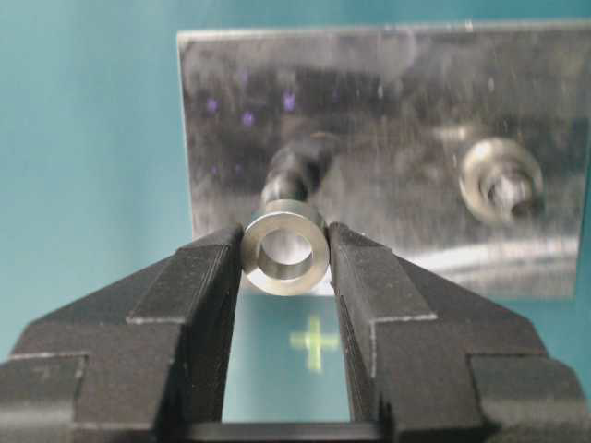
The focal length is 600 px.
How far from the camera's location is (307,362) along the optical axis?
0.28 m

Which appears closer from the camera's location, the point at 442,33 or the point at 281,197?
the point at 281,197

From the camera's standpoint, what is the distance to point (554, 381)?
78 millimetres

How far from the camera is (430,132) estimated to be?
223 millimetres

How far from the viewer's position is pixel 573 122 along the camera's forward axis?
0.21 m

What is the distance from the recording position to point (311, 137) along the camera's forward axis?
22.9 cm

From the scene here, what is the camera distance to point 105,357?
0.08 m

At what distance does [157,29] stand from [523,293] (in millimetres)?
181

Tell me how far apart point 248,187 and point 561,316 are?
14.7 cm

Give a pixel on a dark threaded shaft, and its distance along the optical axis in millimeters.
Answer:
(295, 172), 196 millimeters

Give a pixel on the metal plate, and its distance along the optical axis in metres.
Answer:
(415, 111), 0.221 metres

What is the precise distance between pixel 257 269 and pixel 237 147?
0.301 feet

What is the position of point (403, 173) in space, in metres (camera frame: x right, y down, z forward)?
(0.042, -0.021, 0.228)

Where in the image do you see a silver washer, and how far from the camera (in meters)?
[287,280], 0.155 meters

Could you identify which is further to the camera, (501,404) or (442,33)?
(442,33)

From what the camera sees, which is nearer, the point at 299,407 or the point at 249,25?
the point at 249,25

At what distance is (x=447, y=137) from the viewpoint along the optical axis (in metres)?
0.22

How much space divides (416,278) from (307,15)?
6.26 inches

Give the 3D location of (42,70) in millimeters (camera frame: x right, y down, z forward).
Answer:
(-106, -68, 255)

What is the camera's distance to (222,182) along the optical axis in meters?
0.24
